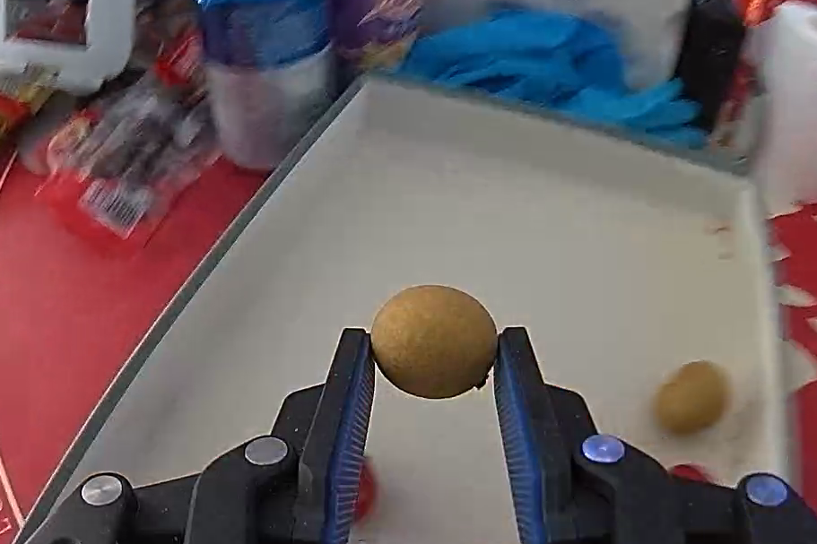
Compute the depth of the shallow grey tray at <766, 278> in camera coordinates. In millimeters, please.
192
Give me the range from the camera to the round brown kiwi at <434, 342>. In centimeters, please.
11
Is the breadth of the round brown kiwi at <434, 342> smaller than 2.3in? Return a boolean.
true
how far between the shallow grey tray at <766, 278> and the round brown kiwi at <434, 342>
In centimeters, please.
16
